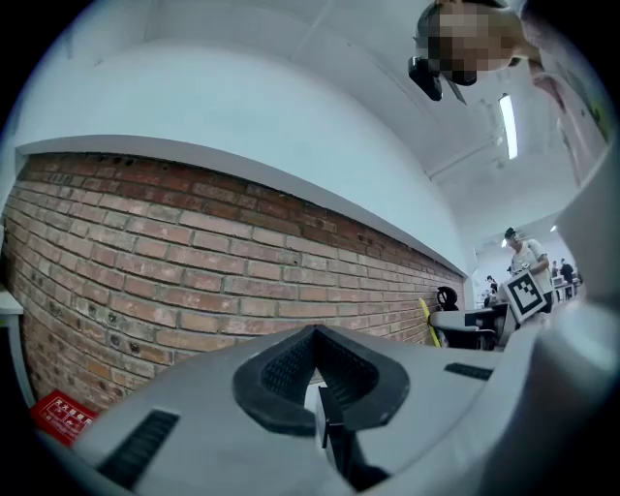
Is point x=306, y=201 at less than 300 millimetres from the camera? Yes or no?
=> No
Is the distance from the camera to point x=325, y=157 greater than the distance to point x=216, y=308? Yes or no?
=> Yes
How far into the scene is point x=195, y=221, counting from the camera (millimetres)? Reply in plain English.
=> Approximately 384 millimetres.
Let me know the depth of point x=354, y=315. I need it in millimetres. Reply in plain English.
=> Depth: 582 millimetres.
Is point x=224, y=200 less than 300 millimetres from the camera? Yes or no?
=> No
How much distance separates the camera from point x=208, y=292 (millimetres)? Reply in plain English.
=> That's 360 millimetres.
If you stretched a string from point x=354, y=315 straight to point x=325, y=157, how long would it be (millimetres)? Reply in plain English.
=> roughly 680 millimetres
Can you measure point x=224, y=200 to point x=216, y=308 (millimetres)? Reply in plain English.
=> I get 352 millimetres.
